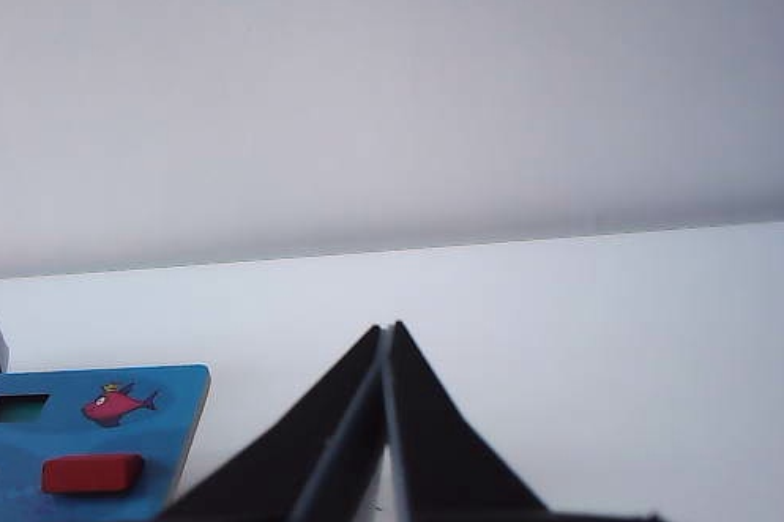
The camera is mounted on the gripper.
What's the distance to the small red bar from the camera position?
26.4 cm.
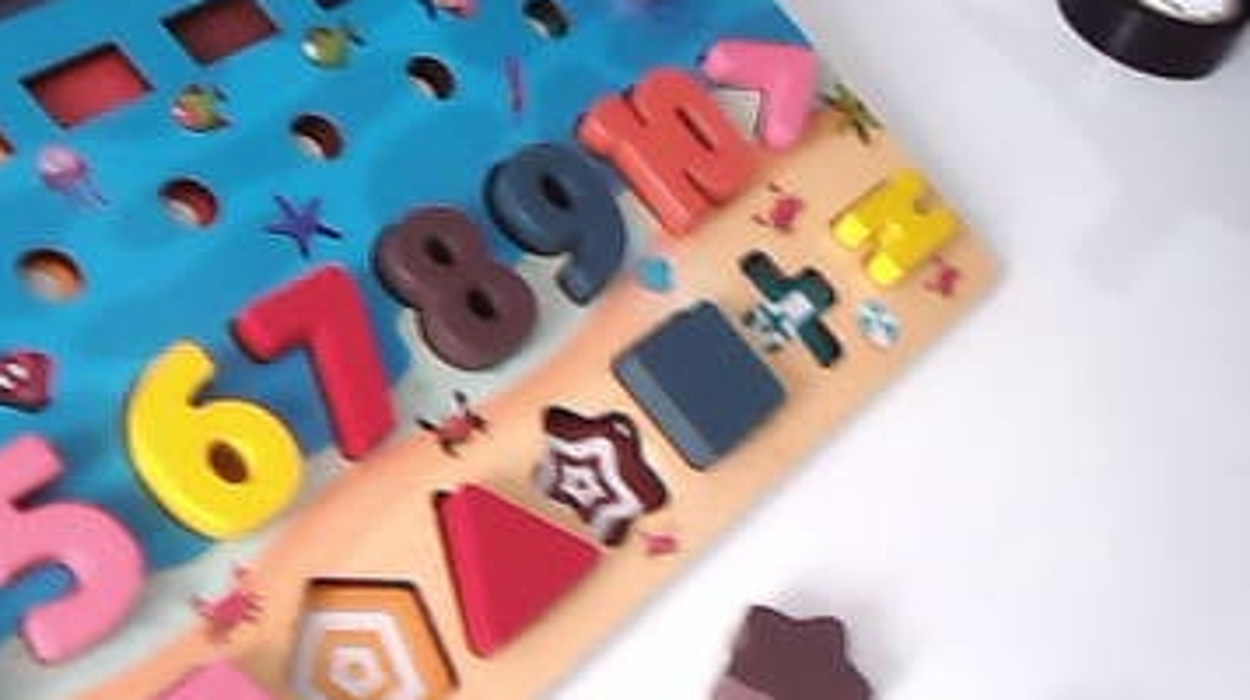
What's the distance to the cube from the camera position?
40.5 cm.
